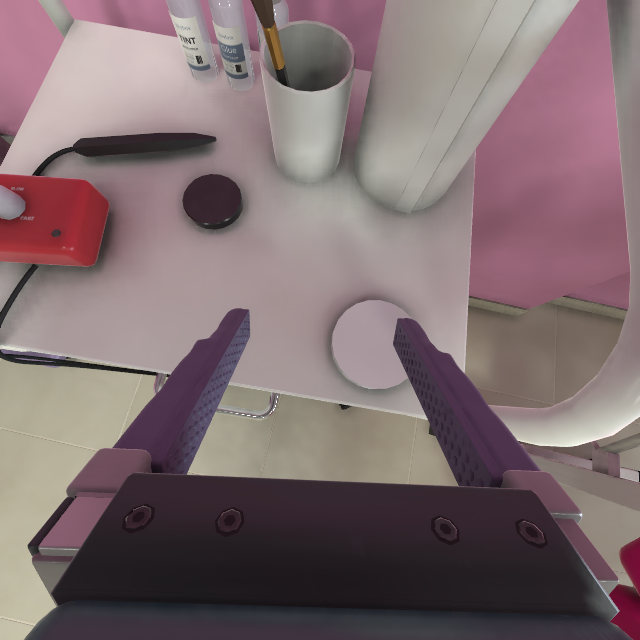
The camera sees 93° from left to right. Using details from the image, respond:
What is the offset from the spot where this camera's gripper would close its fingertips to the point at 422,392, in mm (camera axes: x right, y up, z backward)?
(40, -26, 45)

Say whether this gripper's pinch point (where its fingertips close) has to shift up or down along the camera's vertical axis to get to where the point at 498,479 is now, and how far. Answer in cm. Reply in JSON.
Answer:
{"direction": "down", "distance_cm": 3.6}

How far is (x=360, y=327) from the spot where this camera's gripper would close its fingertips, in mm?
97

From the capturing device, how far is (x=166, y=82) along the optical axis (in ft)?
1.076

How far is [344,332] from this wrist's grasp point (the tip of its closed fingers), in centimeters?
9.1

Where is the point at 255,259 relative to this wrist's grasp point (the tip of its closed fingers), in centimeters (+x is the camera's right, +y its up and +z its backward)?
(-6.3, 6.1, -11.6)

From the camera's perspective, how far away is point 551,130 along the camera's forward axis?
1.425ft

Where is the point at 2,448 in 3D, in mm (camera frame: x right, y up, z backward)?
(-969, -392, -915)

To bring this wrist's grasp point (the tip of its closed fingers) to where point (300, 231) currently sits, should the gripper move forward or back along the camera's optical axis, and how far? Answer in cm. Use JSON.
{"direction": "forward", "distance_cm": 12.5}

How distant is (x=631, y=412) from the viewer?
13.4 cm

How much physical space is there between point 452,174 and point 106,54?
0.398 meters

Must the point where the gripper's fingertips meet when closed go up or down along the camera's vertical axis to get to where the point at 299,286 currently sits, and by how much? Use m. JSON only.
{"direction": "up", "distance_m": 0.035}

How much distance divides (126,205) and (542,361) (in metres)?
1.263

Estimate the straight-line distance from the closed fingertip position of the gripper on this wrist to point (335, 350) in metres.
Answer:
0.088

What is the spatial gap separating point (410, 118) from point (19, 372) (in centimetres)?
132.0

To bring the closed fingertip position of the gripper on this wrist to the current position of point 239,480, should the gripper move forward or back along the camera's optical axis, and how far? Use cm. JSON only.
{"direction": "back", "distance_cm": 11.0}

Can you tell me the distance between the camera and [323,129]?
0.806 feet

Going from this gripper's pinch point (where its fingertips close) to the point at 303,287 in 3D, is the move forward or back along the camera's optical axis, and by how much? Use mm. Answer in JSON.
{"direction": "forward", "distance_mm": 112}

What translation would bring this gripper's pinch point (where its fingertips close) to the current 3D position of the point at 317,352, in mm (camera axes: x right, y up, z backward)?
(-4, -25, -98)

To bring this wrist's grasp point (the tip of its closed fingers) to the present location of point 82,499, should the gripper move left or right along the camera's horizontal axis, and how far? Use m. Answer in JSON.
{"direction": "left", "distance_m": 0.050}
